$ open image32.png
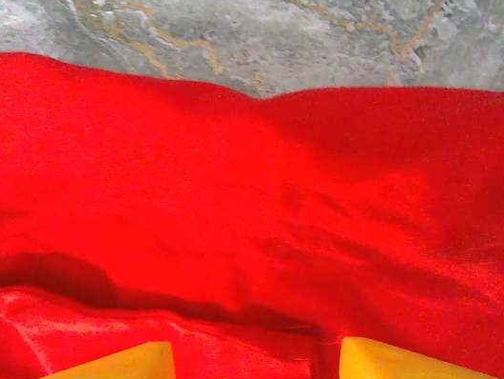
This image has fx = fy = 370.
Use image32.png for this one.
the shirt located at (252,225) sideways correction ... 0.1 cm to the left.
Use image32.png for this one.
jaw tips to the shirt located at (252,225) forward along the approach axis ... 4.4 cm.
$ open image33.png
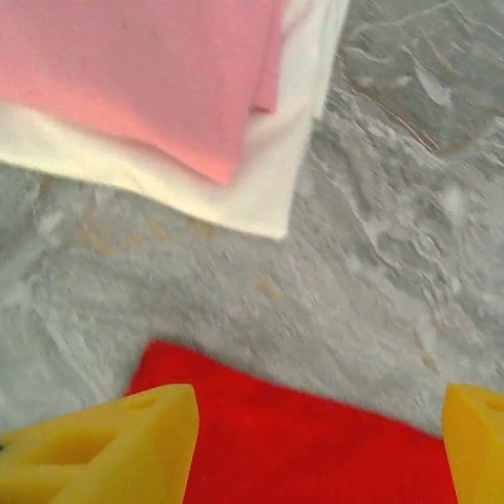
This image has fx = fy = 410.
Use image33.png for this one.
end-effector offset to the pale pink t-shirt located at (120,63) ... 7.4 cm to the left; 7.0 cm up; 9.6 cm forward.
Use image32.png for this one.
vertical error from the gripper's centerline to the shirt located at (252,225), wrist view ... 1.5 cm up.
